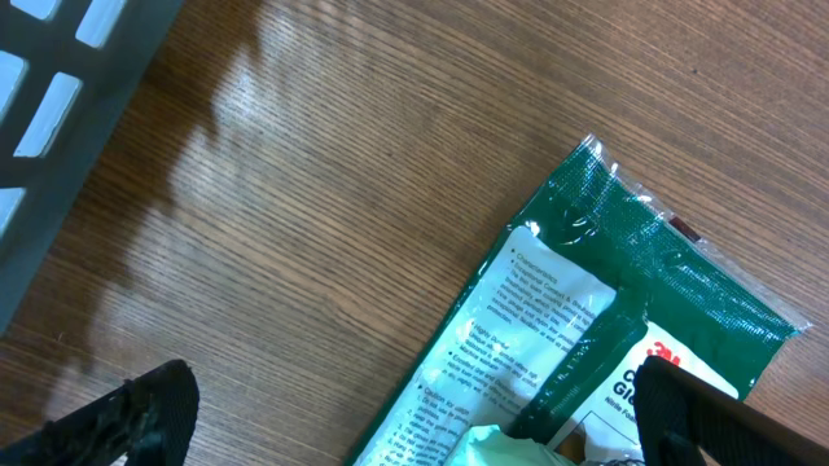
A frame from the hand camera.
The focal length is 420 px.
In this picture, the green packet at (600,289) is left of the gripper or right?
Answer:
right
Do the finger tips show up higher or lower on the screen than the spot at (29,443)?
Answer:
higher
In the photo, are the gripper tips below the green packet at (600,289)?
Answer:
yes
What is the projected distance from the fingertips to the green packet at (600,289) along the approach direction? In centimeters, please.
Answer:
approx. 7.8 centimeters
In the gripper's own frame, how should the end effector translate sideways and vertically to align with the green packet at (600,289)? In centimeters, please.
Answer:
7.9 centimeters right, then 2.7 centimeters down
